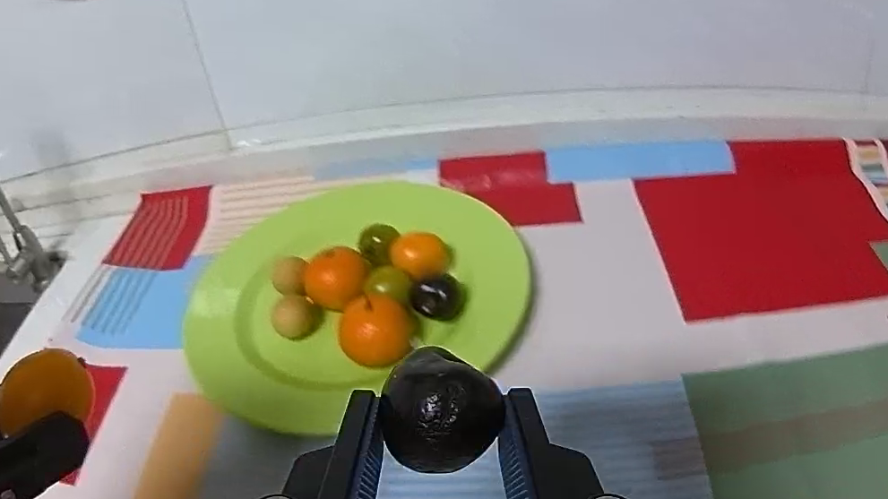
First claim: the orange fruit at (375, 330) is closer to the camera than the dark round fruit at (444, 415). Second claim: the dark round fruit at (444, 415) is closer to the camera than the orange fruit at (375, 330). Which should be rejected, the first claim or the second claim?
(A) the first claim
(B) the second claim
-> A
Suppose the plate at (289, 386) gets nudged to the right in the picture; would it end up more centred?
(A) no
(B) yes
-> B
